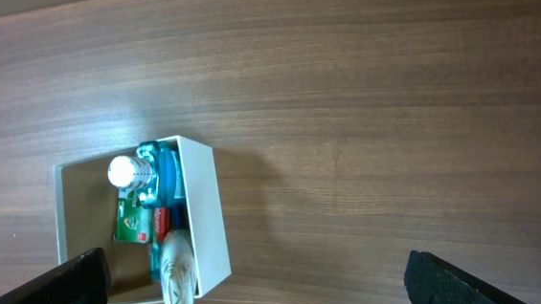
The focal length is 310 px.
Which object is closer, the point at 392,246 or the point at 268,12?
the point at 392,246

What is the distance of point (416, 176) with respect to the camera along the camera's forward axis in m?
0.403

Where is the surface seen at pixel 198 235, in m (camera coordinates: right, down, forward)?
(-0.083, 0.097, 0.359)

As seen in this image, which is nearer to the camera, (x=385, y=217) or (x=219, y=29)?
(x=385, y=217)

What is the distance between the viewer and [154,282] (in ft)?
1.493

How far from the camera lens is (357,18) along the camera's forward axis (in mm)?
447

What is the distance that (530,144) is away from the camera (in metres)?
0.382

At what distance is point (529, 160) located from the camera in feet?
1.246

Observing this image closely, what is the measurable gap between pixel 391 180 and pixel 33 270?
58.2cm

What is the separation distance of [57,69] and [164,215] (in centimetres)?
35.0

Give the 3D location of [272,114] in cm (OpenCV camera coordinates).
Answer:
(0.3, -5.5, 45.4)

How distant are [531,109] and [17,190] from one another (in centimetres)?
79.0

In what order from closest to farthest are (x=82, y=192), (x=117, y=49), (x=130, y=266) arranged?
(x=82, y=192), (x=130, y=266), (x=117, y=49)

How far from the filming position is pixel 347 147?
426 mm

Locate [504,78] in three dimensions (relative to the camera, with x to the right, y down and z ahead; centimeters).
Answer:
(29.8, -9.4, 39.7)

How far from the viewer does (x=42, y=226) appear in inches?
20.11

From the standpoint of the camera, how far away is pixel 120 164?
0.293 meters

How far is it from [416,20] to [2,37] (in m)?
0.738

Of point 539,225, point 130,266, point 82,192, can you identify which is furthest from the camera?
point 130,266

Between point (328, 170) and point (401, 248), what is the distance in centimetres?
13.4

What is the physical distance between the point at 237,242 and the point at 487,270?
0.314 metres

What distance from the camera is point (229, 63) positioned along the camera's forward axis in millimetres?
479
